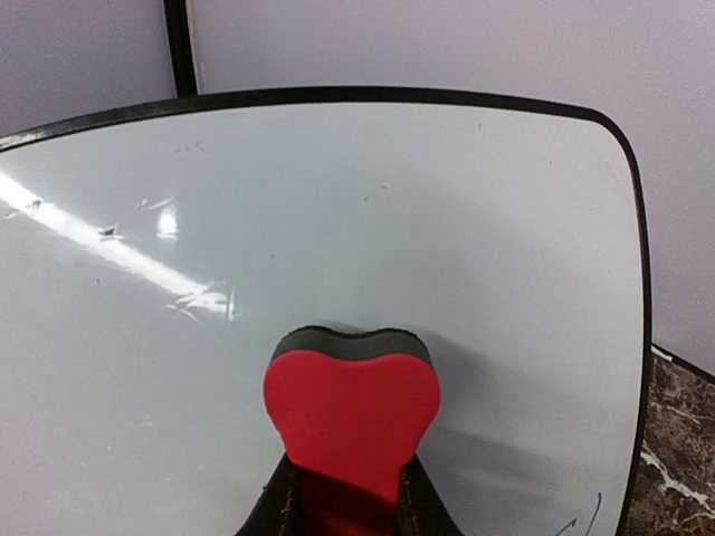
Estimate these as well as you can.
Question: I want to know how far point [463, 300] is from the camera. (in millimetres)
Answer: Around 113 millimetres.

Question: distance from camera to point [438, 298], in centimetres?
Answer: 11.2 centimetres from the camera.

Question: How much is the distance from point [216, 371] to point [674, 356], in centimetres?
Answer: It's about 47.3 centimetres.

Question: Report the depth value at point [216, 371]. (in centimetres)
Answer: I'd say 10.3 centimetres.

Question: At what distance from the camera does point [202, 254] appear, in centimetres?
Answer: That's 10.3 centimetres.

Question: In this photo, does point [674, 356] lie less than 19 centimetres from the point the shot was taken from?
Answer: nope

